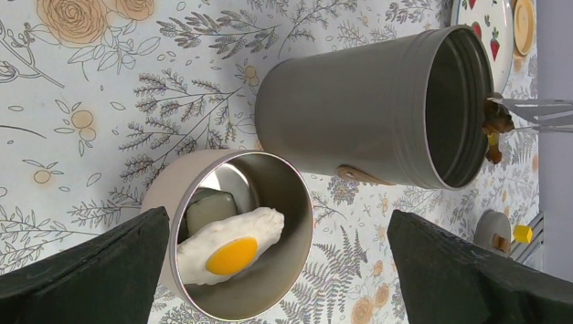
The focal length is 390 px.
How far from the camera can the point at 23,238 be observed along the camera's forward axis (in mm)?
230

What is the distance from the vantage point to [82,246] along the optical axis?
0.336ft

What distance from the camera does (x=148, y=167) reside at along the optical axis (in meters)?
0.28

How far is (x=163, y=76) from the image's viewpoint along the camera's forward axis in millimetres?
282

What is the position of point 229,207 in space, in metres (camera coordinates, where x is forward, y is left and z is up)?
(0.278, 0.040, -0.033)

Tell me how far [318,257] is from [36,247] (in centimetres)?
25.3

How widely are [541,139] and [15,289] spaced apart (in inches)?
39.39

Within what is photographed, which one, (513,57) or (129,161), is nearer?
(129,161)

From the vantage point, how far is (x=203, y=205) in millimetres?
267

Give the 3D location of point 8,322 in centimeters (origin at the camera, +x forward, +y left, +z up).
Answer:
(6.3, 4.6, -2.6)

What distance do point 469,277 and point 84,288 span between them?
0.09 meters

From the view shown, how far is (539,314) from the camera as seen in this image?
0.06m

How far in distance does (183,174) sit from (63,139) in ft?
0.25

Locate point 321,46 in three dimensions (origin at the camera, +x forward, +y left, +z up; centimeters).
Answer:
(38.6, -3.4, 11.3)

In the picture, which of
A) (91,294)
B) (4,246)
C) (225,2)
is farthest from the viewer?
(225,2)

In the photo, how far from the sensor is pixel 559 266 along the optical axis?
2.989 ft

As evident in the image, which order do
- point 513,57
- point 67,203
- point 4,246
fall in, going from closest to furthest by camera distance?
point 4,246 < point 67,203 < point 513,57

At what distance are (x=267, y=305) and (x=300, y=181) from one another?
0.09m

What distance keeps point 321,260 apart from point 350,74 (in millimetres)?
211

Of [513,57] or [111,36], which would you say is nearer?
[111,36]

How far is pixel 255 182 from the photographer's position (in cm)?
32.1

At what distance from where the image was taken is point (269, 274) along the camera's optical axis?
299mm

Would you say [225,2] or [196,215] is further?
[225,2]
